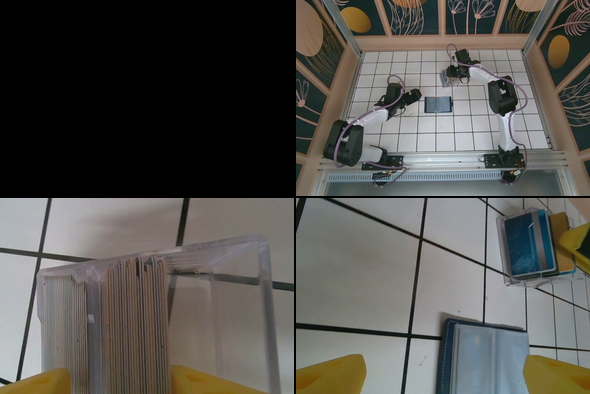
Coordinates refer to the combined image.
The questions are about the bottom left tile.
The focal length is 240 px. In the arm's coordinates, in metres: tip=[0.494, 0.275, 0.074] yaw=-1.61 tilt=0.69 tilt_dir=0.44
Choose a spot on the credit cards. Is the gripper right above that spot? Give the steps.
Credit cards: pixel (131, 342)
Going straight down, the gripper lands at: (117, 379)
Gap right in the picture ≈ 0.009 m
Gap up in the picture ≈ 0.015 m
Picture right, in the arm's axes = (cos(yaw), sin(yaw)) = (cos(-1.61), sin(-1.61)) = (-0.039, -0.999)
Picture up, in the arm's axes = (-sin(yaw), cos(yaw)) = (0.999, -0.039)
Move = gap right * picture right + gap up * picture up = 0.009 * (-0.039, -0.999) + 0.015 * (0.999, -0.039) = (0.015, -0.010) m
Goal = tip + move = (0.494, 0.275) + (0.015, -0.010) = (0.509, 0.265) m
Length of the move = sqrt(0.015^2 + (-0.010)^2) = 0.018 m
Lined up (within 0.02 m)? 0.018 < 0.02, so yes
